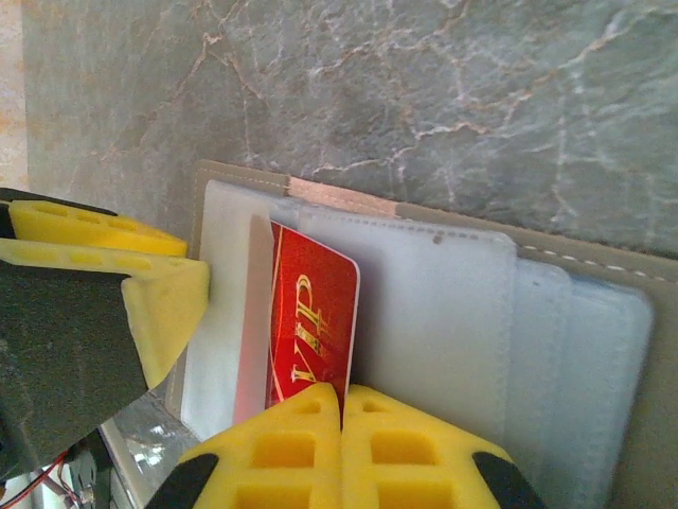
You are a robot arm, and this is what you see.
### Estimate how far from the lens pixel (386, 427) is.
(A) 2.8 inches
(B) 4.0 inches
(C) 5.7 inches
A

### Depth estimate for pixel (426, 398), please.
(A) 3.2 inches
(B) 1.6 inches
A

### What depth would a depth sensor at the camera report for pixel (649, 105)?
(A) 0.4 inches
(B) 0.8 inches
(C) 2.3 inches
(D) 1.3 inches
C

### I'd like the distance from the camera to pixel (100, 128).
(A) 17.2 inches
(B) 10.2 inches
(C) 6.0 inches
B

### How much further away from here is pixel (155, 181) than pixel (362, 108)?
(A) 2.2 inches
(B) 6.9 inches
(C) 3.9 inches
C

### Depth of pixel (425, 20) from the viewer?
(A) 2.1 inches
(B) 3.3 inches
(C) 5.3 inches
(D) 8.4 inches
B

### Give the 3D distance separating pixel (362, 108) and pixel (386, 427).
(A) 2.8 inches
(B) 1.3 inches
A

